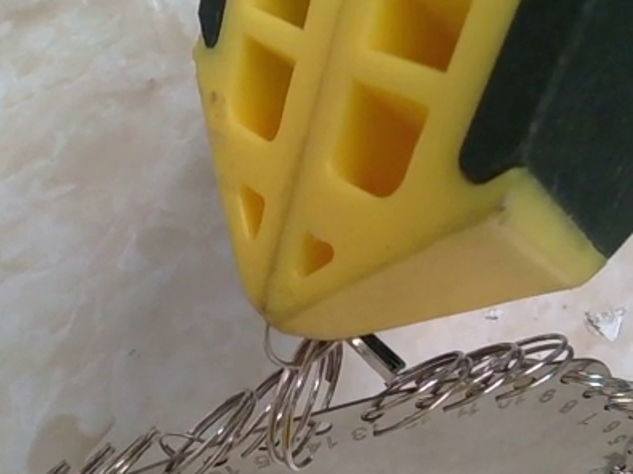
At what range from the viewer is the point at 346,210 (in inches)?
2.64

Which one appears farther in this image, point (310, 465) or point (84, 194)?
point (84, 194)

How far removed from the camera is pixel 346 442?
0.12 m

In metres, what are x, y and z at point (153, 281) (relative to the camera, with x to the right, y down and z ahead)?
(-0.072, 0.020, 0.277)

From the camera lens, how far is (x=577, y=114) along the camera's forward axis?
54mm

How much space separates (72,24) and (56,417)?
277 millimetres

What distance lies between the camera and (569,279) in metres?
0.07

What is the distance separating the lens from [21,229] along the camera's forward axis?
30.4 cm

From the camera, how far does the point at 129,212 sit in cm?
30.5

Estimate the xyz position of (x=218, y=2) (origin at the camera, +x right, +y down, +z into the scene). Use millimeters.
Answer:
(-12, -29, 82)

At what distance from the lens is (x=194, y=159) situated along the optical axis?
32.5cm

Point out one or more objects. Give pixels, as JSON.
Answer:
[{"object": "keyring", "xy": [451, 449]}]

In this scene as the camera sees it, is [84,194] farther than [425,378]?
Yes

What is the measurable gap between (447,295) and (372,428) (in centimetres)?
5.9

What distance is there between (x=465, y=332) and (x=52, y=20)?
1.115 ft

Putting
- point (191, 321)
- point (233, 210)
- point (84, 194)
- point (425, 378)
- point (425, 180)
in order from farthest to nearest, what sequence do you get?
point (84, 194) > point (191, 321) > point (425, 378) > point (233, 210) > point (425, 180)

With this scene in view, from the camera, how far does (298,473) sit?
123 millimetres

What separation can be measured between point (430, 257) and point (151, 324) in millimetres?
219
